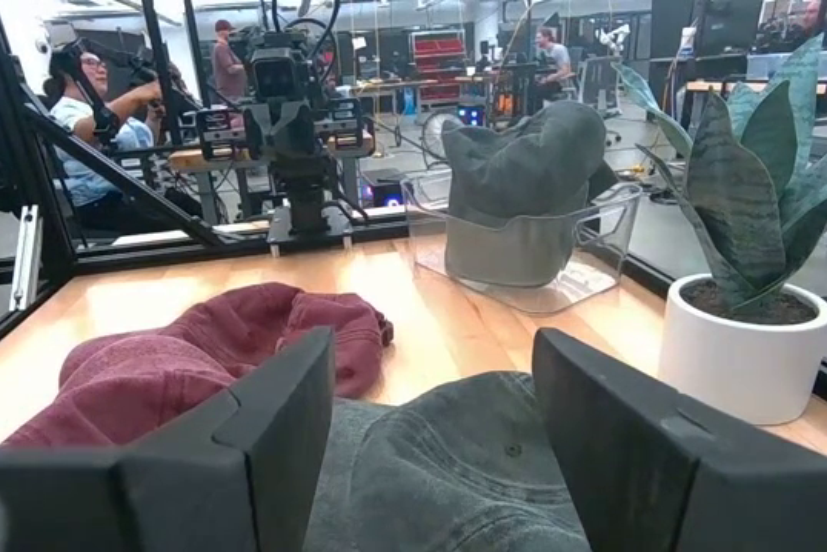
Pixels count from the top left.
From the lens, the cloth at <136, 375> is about 294mm away.
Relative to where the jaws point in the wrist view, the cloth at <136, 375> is 102mm down.
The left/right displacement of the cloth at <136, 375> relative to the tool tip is 159mm left.
